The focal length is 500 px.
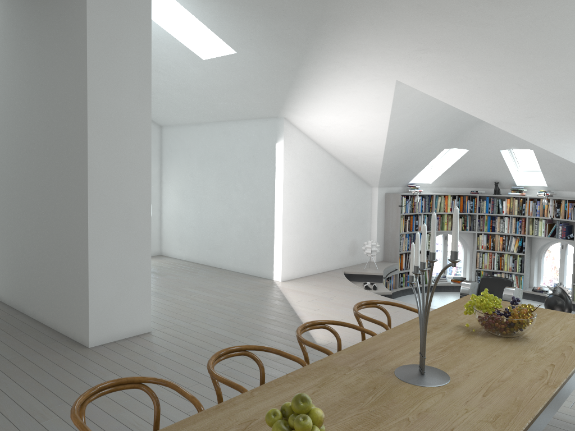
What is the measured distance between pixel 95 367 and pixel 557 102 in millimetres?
5324

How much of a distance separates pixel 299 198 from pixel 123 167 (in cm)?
363

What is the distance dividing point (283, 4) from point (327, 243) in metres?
4.69

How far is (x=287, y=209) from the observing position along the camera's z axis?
314 inches

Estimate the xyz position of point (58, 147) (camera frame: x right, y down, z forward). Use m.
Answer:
(-2.40, -0.56, 5.22)

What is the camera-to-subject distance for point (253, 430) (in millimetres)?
1903

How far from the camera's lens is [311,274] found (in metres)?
8.52

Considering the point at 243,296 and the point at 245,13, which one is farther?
the point at 243,296

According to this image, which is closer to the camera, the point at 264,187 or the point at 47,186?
the point at 47,186

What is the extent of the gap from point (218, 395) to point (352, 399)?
856 mm

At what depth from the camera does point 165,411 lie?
12.0 ft

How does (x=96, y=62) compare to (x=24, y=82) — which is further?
(x=24, y=82)

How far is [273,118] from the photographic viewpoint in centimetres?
794

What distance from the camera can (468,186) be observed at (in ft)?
34.4

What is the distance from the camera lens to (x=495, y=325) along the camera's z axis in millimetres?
2930

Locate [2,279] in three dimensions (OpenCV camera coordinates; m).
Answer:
(-3.70, 1.03, 6.46)

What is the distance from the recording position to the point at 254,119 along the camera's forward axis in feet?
27.1

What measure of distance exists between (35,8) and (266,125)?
3.66 metres

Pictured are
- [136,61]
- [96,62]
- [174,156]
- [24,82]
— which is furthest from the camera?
[174,156]

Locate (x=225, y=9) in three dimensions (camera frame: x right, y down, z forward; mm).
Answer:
(-682, -2098, 5470)

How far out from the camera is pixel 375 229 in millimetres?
9792

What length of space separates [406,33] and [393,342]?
10.7 ft

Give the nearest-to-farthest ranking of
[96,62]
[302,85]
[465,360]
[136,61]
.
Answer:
[465,360] → [96,62] → [136,61] → [302,85]
